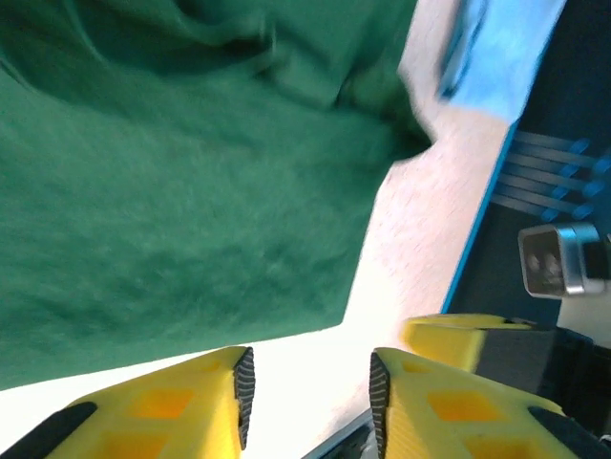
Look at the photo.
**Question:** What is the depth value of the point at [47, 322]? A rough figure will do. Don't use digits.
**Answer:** seventeen centimetres

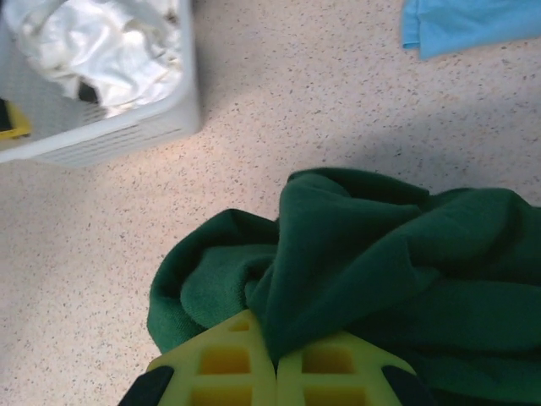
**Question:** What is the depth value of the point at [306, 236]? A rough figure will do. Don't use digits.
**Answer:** nine centimetres

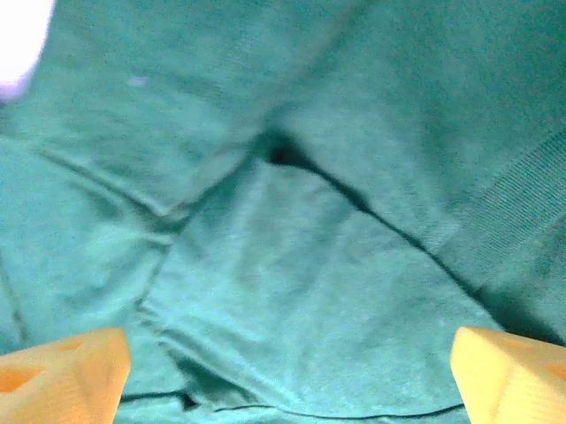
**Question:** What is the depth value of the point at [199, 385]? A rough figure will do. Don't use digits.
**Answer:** twenty-seven centimetres

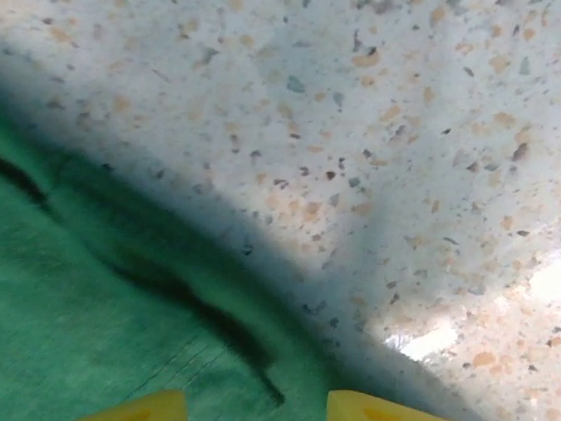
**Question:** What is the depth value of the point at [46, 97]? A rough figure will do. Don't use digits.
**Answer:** ten centimetres

